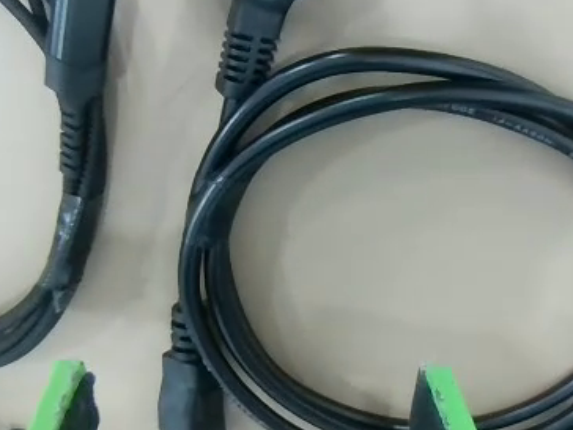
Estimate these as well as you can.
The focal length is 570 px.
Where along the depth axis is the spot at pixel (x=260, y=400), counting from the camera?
18.0 cm
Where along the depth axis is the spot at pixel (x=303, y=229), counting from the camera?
17.8 cm
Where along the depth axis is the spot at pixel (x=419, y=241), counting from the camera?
17.5 cm
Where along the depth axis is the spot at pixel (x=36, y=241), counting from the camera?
18.8 cm
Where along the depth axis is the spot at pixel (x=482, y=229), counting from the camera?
17.2 cm
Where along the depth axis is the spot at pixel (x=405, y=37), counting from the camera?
15.9 cm
